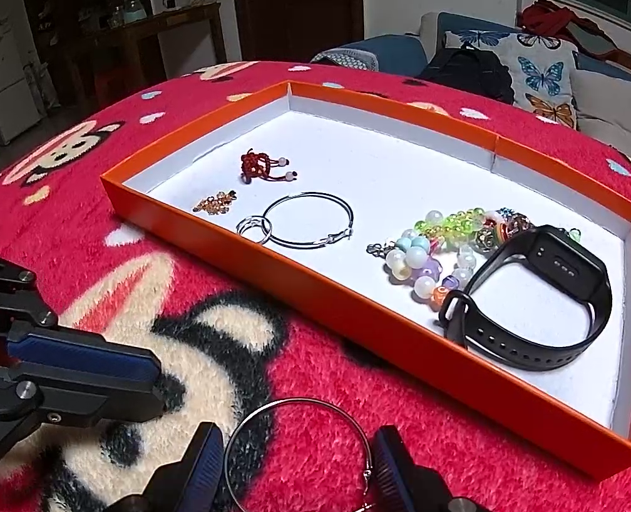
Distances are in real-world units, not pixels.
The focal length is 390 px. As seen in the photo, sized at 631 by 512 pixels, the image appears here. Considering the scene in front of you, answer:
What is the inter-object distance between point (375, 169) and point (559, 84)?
1.572 m

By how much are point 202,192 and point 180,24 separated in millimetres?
2347

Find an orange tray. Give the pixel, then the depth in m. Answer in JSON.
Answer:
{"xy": [356, 308], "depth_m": 0.131}

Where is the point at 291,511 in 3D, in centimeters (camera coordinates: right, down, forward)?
(-0.7, 7.7, 9.8)

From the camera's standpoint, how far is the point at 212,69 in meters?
0.563

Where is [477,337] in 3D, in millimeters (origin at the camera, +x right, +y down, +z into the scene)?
(64, 29, 139)

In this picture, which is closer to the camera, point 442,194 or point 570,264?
point 570,264

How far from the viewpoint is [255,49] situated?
7.527ft

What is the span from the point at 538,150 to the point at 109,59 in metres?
2.892

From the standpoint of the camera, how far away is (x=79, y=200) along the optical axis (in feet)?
0.843

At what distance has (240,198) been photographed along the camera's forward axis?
8.97 inches

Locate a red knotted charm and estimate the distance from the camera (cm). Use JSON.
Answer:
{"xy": [259, 164], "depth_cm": 24.2}

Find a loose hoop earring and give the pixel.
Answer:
(300,468)

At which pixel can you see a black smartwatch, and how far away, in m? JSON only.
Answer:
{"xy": [541, 299], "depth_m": 0.165}

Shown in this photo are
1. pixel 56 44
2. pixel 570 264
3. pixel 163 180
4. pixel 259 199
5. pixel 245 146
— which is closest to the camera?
pixel 570 264

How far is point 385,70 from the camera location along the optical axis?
4.326ft

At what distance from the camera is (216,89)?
17.85 inches

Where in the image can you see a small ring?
(253,223)

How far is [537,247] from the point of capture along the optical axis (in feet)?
0.561

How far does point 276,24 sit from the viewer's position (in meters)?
2.146

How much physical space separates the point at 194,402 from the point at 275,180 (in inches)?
5.99

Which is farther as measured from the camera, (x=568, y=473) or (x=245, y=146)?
(x=245, y=146)

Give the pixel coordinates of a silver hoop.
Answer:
(309, 220)
